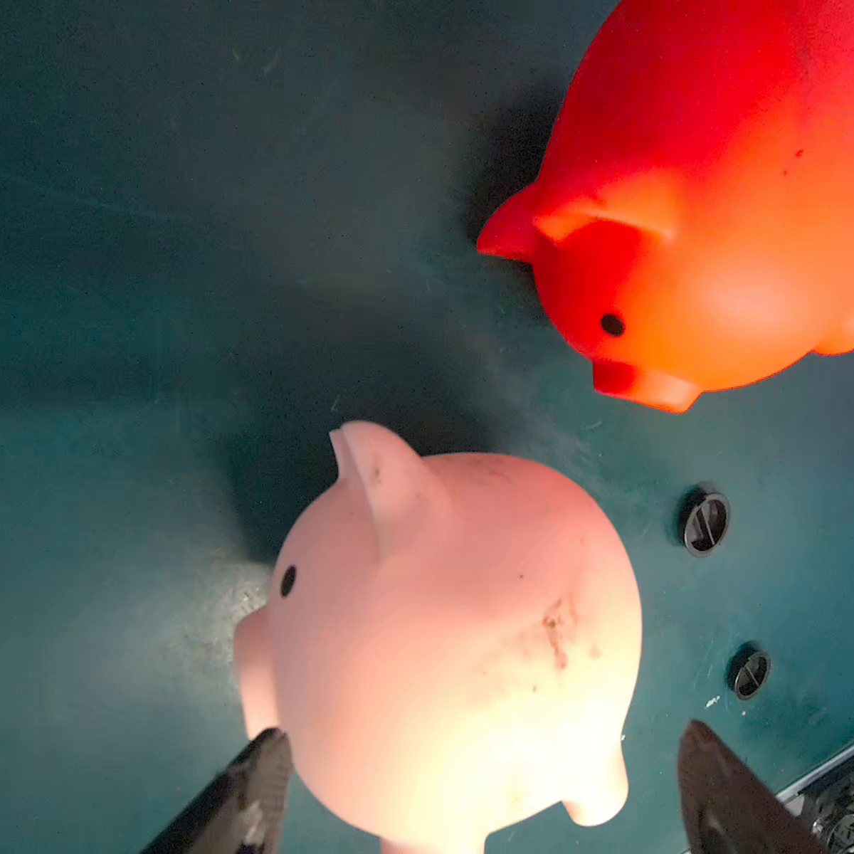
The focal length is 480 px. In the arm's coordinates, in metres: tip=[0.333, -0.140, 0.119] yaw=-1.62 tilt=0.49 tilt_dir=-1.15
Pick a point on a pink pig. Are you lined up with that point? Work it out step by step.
Pink pig: at (439, 647)
Going straight down, the gripper lands at: (460, 672)
Error right in the picture ≈ -0.003 m
Error up in the picture ≈ 0.005 m
Picture right, in the arm's axes = (cos(yaw), sin(yaw)) = (cos(-1.62), sin(-1.62)) = (-0.049, -0.999)
Picture up, in the arm's axes = (-sin(yaw), cos(yaw)) = (0.999, -0.049)
Move = error right × picture right + error up × picture up = -0.003 × (-0.049, -0.999) + 0.005 × (0.999, -0.049) = (0.005, 0.003) m
New position = tip + move = (0.333, -0.140) + (0.005, 0.003) = (0.338, -0.137) m
Distance to move = √(0.005² + 0.003²) = 0.006 m
Lined up (within 0.02 m)? 0.006 < 0.02, so yes
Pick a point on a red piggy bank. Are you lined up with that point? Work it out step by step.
Red piggy bank: at (752, 126)
Going straight down, the gripper lands at: (460, 672)
Error right in the picture ≈ 0.072 m
Error up in the picture ≈ 0.110 m
Picture right, in the arm's axes = (cos(yaw), sin(yaw)) = (cos(-1.62), sin(-1.62)) = (-0.049, -0.999)
Picture up, in the arm's axes = (-sin(yaw), cos(yaw)) = (0.999, -0.049)
Move = error right × picture right + error up × picture up = 0.072 × (-0.049, -0.999) + 0.110 × (0.999, -0.049) = (0.106, -0.077) m
New position = tip + move = (0.333, -0.140) + (0.106, -0.077) = (0.439, -0.217) m
Distance to move = √(0.106² + (-0.077)²) = 0.131 m
Lined up (within 0.02 m)? 0.131 ≥ 0.02, so no
